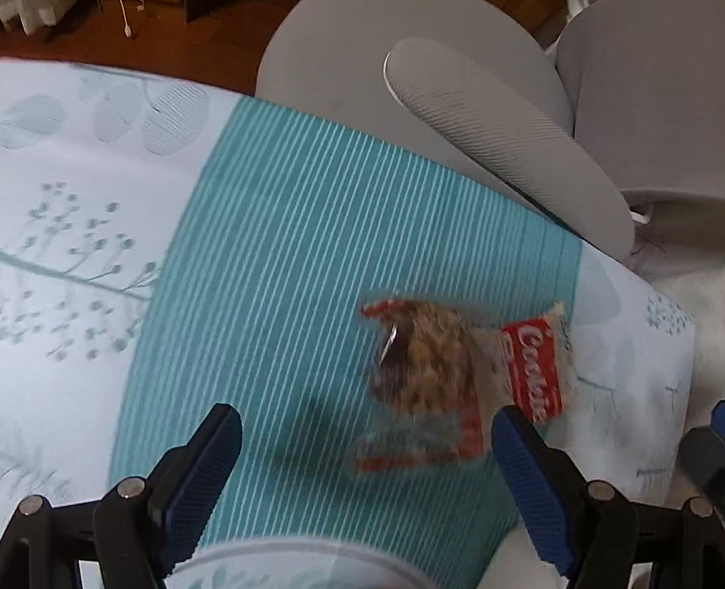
In this picture, how far from the camera is the grey office chair at (490,134)?
Options: 9.9 cm | 20.3 cm
20.3 cm
I'd like the distance from the camera to the surface at (590,170).
Options: 23.2 cm | 13.7 cm | 8.1 cm | 4.8 cm
23.2 cm
How far away does the tablecloth at (253,275) sit from the point where this was shot?
Options: 17.2 cm | 11.5 cm
17.2 cm
Is the distance from the camera to the surface at (468,434) greater than the distance to the surface at (575,276)?
Options: Yes | No
No
depth check: the surface at (460,128) beyond the surface at (685,213)?
Options: No | Yes
No
